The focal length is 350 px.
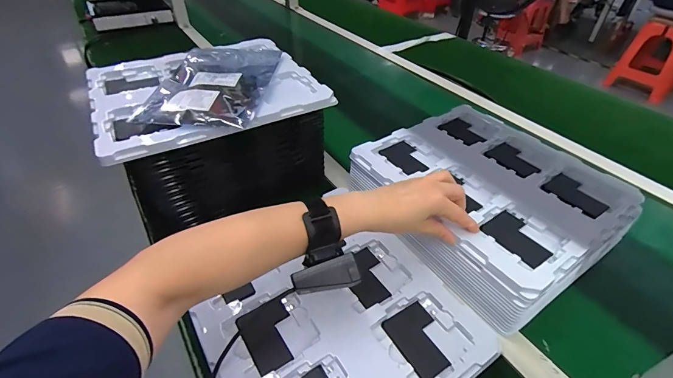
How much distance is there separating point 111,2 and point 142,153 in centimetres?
87.2

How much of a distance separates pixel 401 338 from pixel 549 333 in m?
0.18

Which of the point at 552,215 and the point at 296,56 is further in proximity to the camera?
the point at 296,56

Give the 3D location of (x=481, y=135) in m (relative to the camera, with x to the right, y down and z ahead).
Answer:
(0.247, -0.092, 0.597)

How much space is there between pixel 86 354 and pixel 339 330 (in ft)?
0.81

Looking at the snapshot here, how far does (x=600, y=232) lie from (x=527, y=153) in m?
0.17

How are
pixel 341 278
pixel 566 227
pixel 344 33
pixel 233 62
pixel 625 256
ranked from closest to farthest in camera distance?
pixel 341 278 → pixel 566 227 → pixel 625 256 → pixel 233 62 → pixel 344 33

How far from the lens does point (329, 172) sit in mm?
617

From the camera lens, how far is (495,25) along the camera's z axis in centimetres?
249.6

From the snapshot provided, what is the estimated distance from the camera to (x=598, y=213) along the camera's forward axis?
451 mm

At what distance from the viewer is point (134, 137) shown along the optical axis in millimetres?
448

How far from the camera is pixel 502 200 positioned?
47.1 cm

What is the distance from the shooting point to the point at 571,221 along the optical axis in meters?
0.45

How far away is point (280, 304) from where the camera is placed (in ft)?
1.41

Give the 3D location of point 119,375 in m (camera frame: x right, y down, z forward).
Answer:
(-0.142, 0.122, 0.230)

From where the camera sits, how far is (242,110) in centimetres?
48.3

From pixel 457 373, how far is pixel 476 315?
0.241 feet

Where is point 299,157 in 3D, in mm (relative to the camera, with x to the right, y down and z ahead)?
(-60, -52, 570)

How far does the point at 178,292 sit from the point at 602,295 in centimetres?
50.8

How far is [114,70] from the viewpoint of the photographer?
58.8 cm

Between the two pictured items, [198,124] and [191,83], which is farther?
[191,83]

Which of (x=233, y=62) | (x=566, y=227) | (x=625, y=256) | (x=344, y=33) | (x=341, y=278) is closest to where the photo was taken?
(x=341, y=278)
